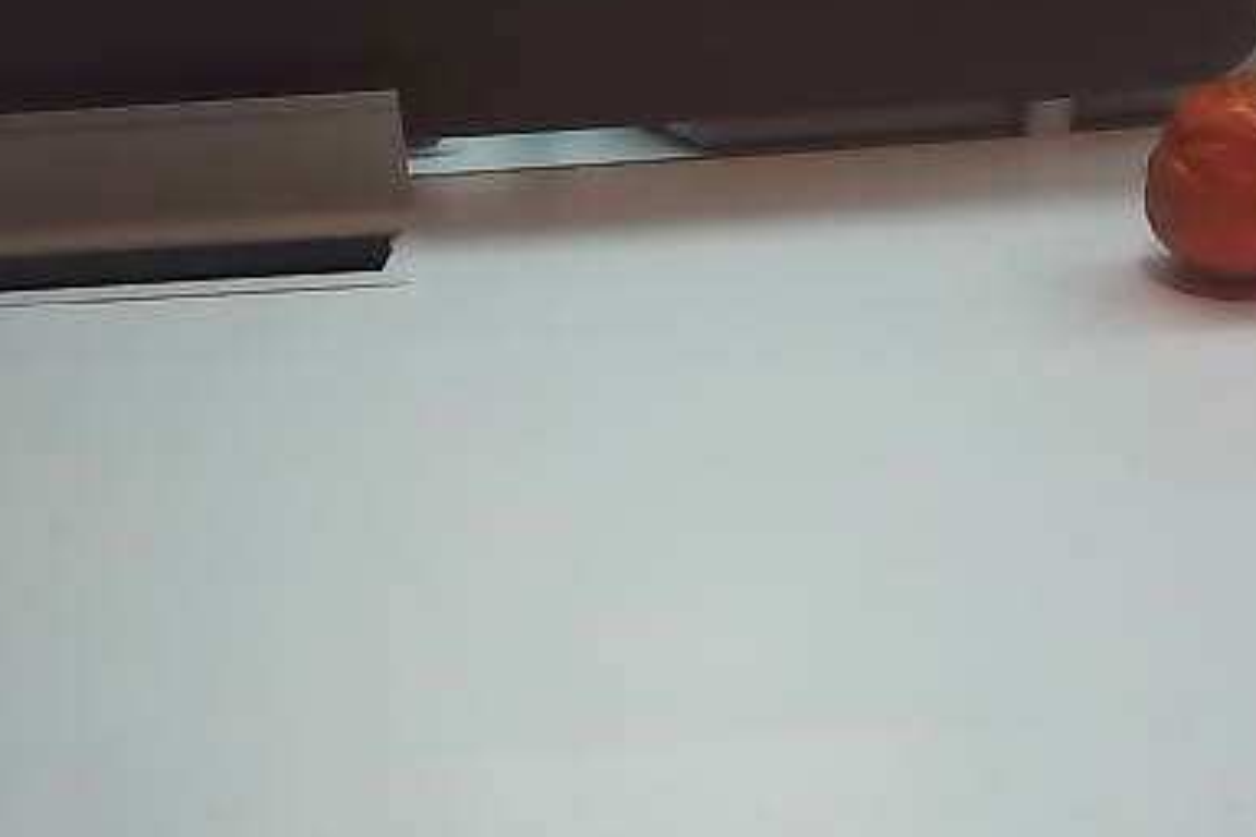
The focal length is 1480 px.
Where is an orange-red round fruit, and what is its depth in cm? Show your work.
Pixel: (1254, 168)
Opposite edges: (1254, 73), (1254, 276)
Apparent size = 276 - 73 = 203 px
Physical size ≈ 7.4 cm
Depth = focal length * physical size / apparent size = 1480 * 7.4 / 203 = 54.0 cm
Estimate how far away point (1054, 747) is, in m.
0.353
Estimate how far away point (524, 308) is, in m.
0.608
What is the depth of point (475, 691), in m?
0.385
